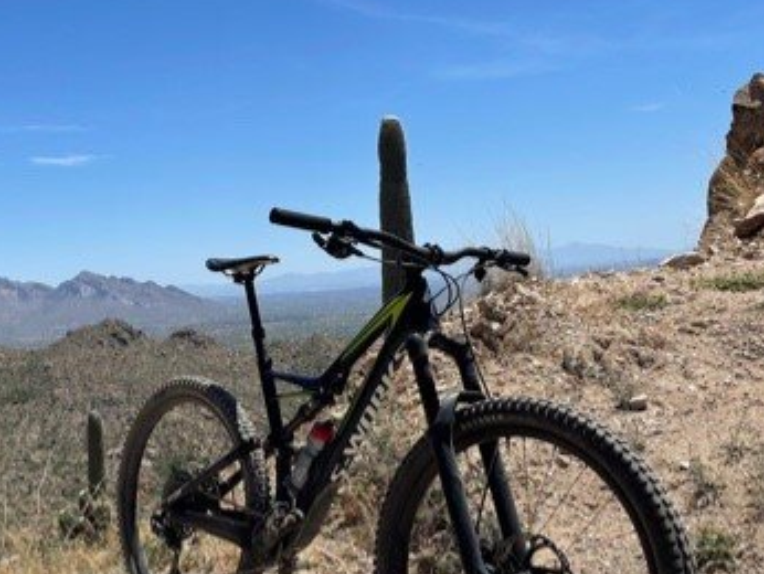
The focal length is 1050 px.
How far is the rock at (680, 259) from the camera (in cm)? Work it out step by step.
Edges: (660, 264), (705, 257)
Physical size ~ 36.4 cm
Size in the image = sqrt((705 - 660)**2 + (264 - 257)**2) = 46 px
Distance = focal length * physical size / size in the image = 1050 * 36.4 / 46 = 830.9 cm
